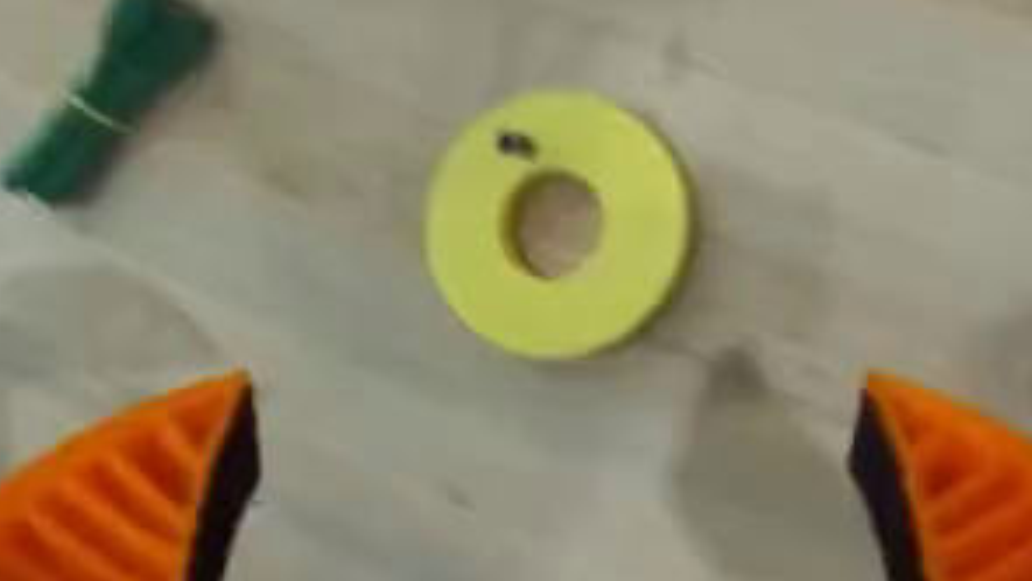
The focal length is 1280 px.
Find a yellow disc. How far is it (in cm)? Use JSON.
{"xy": [561, 134], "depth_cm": 42.4}
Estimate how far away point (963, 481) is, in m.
0.203
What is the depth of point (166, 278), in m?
0.494
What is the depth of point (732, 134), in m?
0.420
